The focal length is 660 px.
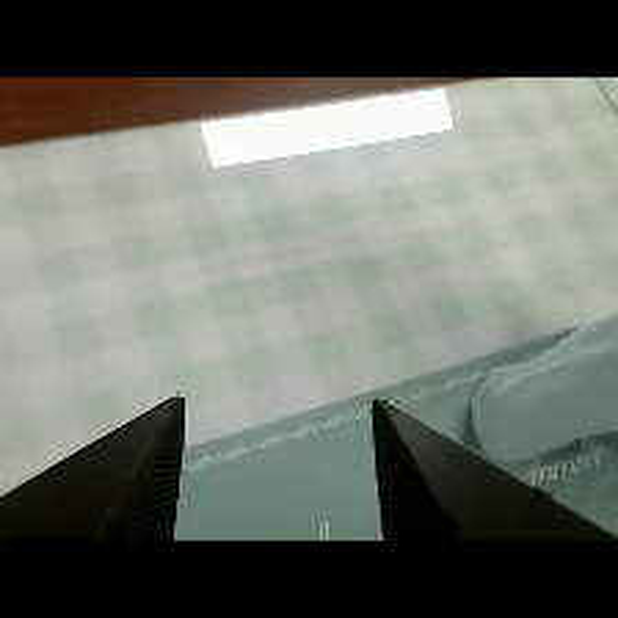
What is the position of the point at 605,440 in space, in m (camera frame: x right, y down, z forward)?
(0.340, 0.129, 0.710)

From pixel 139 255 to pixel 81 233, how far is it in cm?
6.1

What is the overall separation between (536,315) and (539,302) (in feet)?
0.062

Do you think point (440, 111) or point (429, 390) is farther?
point (440, 111)

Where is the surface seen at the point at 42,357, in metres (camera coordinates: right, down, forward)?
(-0.226, 0.035, 0.610)

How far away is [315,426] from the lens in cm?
64.5

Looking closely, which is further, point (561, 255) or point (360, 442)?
point (561, 255)

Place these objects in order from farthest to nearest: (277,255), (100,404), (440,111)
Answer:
1. (440,111)
2. (277,255)
3. (100,404)

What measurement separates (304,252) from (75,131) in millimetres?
277

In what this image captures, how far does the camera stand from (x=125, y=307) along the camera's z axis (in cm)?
64.6

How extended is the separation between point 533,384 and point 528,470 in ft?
0.323

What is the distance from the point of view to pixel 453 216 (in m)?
0.779

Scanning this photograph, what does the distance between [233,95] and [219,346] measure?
0.311 meters

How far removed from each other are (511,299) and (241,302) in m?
0.311

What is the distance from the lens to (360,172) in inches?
30.44

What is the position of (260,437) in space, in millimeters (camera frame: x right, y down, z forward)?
(-26, 112, 628)

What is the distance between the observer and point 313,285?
70.3 centimetres

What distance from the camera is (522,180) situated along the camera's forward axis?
82.3 cm

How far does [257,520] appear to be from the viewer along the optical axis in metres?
0.599

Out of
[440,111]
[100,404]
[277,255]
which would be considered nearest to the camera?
[100,404]

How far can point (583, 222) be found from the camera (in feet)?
2.682

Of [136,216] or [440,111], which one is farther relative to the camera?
[440,111]

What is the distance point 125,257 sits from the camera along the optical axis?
2.184ft
